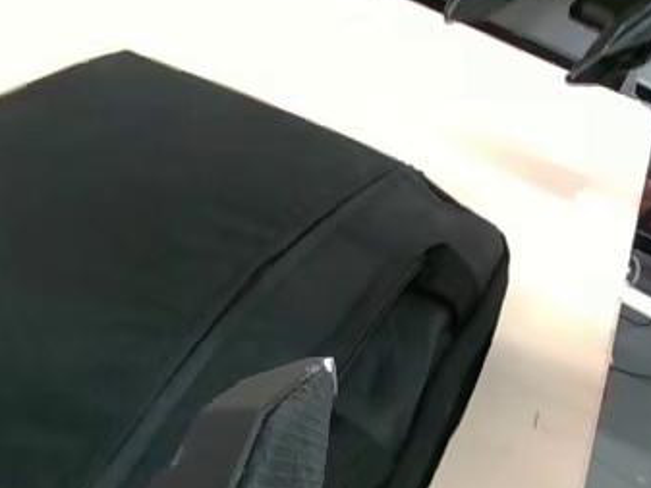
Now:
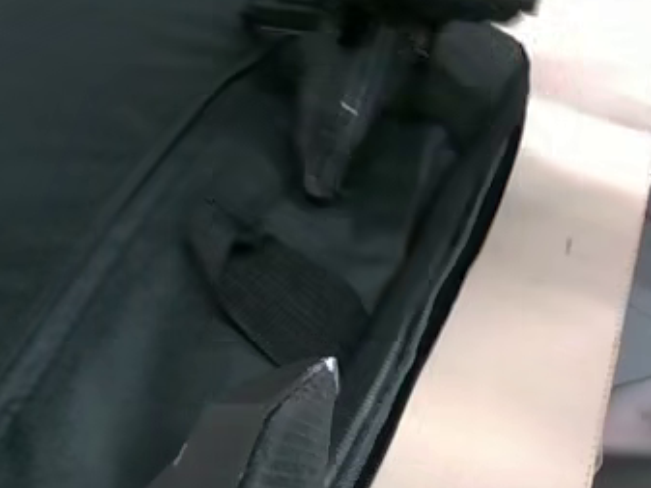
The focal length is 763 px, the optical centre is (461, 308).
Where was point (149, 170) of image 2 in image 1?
[185, 345]
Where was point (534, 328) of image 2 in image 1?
out of view
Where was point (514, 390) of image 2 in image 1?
out of view
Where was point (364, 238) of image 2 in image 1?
[367, 416]
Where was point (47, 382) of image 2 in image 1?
out of view
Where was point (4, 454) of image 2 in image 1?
out of view
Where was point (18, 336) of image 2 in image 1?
out of view
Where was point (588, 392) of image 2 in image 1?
out of view
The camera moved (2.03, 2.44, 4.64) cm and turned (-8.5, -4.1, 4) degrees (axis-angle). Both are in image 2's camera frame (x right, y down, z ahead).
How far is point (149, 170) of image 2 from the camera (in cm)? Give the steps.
Match in image 1: (185, 345)
Lens distortion: small
With the camera's turn undone = (185, 345) rotated by (8.5, 4.1, -4) degrees = (244, 249)
Parallax in x = 244 - 149 = 95 px
Pixels from centre = 244 - 461 = -217 px
Depth = (focal length * move right - pixels from centre * move ahead) / parallax = (763 * 2.03 - (-217) * 4.64) / 95 = (1548.89 - (-1006.88)) / 95 = 2555.77 / 95 = 26.9 cm
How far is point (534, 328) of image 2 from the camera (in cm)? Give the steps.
Match in image 1: out of view, so can't triangulate
Depth ≈ 30.9 cm
